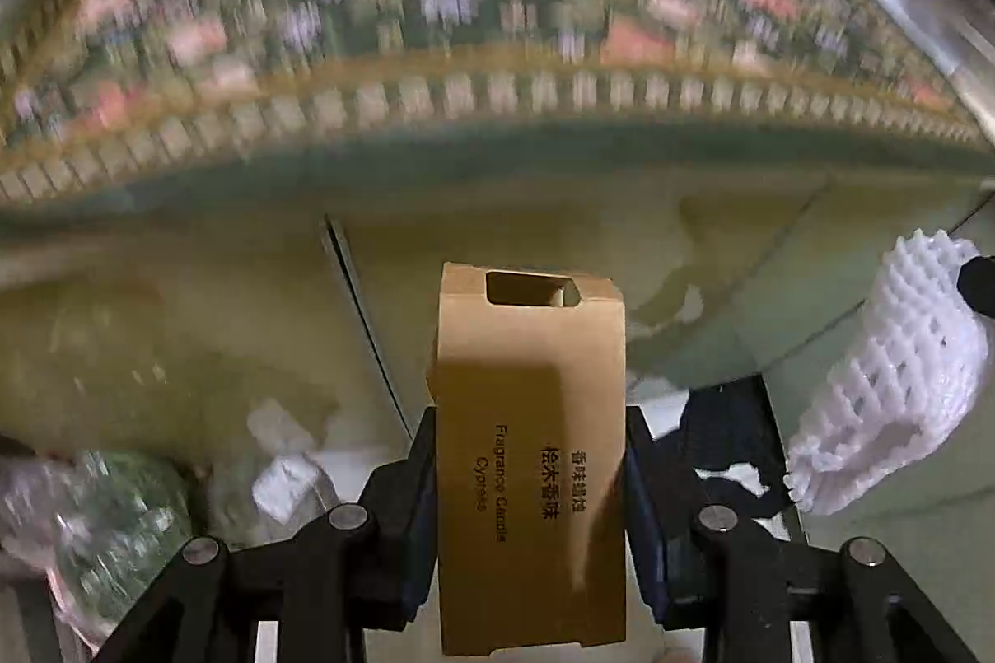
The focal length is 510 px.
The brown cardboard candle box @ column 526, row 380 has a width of 0.04 meters.
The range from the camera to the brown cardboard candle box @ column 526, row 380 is 0.10 meters.
